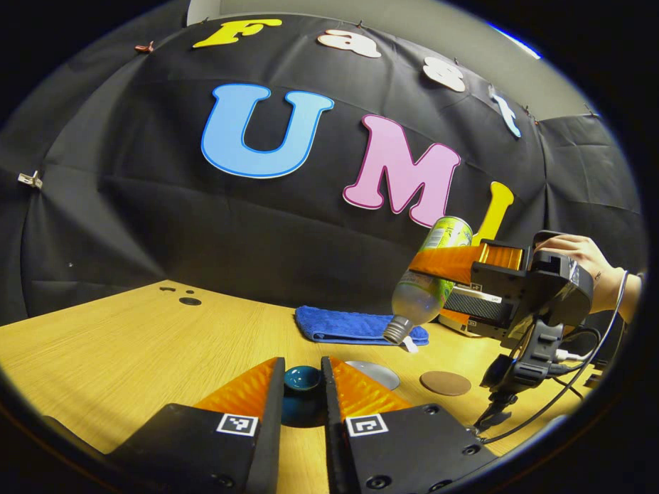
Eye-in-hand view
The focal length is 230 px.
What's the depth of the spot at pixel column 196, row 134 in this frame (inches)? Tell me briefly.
The depth is 17.4 inches.
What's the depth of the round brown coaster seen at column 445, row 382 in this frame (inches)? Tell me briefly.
The depth is 10.6 inches.
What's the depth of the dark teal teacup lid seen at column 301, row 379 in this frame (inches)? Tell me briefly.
The depth is 4.4 inches.
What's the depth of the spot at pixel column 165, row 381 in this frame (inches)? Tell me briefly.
The depth is 6.0 inches.
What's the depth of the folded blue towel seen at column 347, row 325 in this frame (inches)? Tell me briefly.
The depth is 18.4 inches.
